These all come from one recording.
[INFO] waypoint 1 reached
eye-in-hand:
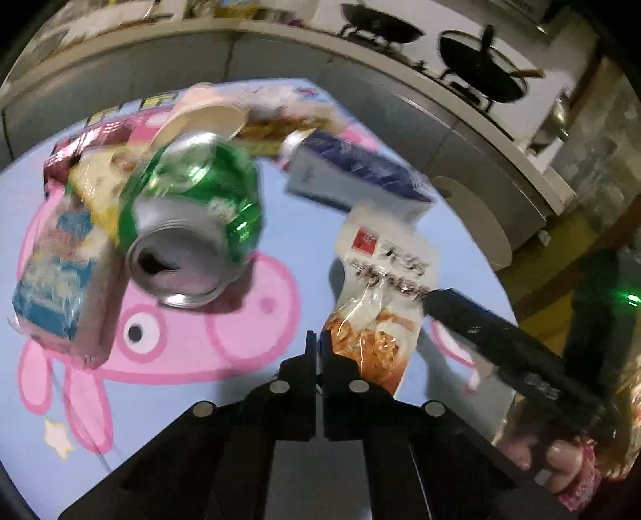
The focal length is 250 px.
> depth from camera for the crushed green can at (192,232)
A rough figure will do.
9 cm
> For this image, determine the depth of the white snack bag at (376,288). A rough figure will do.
15 cm
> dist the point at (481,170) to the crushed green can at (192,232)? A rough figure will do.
67 cm
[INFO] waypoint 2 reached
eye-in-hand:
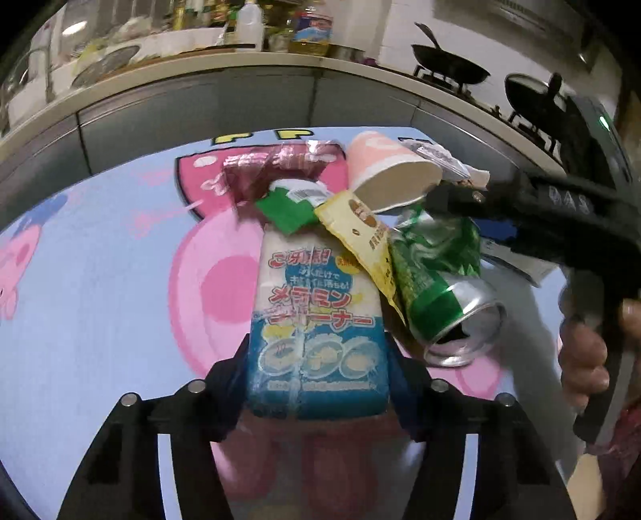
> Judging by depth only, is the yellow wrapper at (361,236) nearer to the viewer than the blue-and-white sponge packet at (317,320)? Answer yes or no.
No
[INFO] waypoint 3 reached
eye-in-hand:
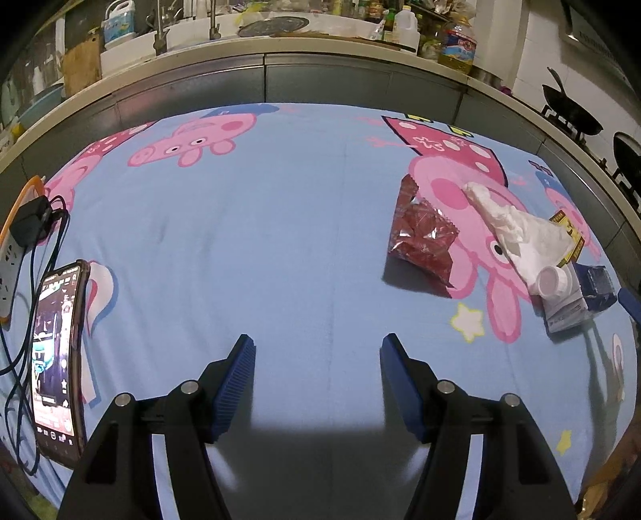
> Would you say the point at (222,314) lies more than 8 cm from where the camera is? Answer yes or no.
Yes
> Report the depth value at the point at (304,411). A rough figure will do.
11 cm
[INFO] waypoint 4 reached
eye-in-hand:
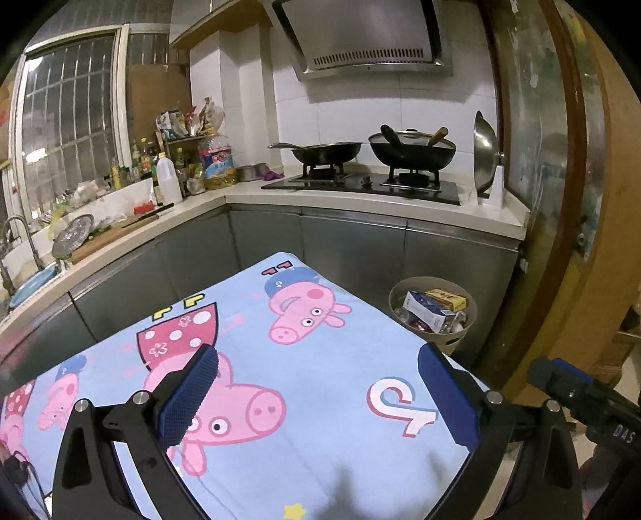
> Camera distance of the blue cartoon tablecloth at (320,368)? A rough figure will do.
37 cm
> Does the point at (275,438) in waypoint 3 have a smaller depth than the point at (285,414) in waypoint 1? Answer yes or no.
No
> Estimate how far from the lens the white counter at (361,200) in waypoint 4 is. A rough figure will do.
72 cm
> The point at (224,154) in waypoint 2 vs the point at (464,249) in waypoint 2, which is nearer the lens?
The point at (464,249) in waypoint 2
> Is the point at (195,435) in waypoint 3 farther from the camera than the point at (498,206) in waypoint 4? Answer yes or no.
No
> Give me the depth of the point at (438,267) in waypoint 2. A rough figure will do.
12 cm
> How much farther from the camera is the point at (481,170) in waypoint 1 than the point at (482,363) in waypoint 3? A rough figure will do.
36 cm
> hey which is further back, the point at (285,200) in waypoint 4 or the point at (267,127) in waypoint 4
The point at (267,127) in waypoint 4
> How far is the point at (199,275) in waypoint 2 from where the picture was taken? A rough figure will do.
15 cm
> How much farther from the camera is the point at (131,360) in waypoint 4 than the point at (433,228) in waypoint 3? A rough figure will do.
21 cm
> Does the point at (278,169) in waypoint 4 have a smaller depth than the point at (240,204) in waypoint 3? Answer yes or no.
No
